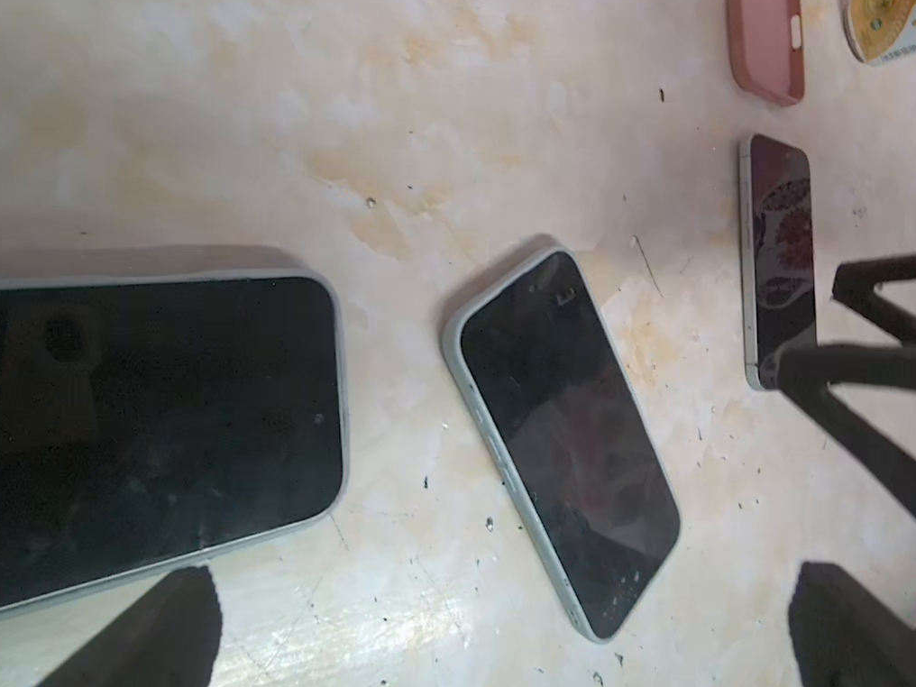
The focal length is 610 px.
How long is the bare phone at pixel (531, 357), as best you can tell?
0.149m
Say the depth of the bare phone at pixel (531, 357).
0.246m
